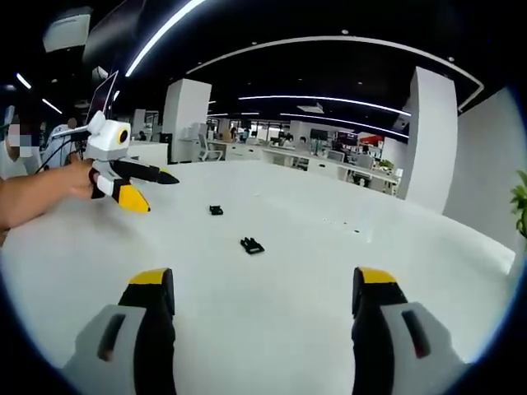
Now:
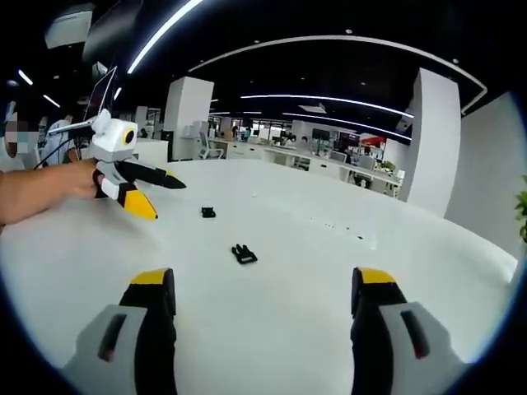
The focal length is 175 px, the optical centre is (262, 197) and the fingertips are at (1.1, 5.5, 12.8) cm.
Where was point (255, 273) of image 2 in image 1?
[257, 271]
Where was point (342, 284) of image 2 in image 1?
[341, 280]
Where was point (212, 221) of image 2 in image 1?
[219, 218]
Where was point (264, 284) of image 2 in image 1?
[265, 282]
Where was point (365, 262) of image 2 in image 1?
[365, 263]
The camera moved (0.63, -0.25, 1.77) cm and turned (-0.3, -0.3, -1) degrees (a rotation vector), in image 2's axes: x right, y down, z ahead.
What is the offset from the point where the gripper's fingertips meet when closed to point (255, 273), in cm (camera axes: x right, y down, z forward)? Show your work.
In image 1: (257, 271)
Lens distortion: small
With the camera's turn undone = (257, 271) rotated by (0.3, 0.3, 1) degrees = (257, 270)
Parallax in y = 270 - 273 = -3 px, too small to triangulate
Depth by eye ≈ 16.6 cm
Right of the camera ≈ -0.7 cm
Down from the camera ≈ 7.7 cm
Offset = (right, down, depth) - fingertips = (-0.7, 7.7, 16.6) - (1.1, 5.5, 12.8) = (-1.8, 2.2, 3.8) cm
Between the fingers? no
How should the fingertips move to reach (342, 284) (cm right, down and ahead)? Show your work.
In image 1: (341, 280)
Lens distortion: too large to triangulate
Depth by eye ≈ 15.9 cm
Right of the camera ≈ 8.7 cm
Down from the camera ≈ 9.4 cm
Offset = (right, down, depth) - fingertips = (8.7, 9.4, 15.9) - (1.1, 5.5, 12.8) = (7.6, 3.9, 3.1) cm
Between the fingers? no
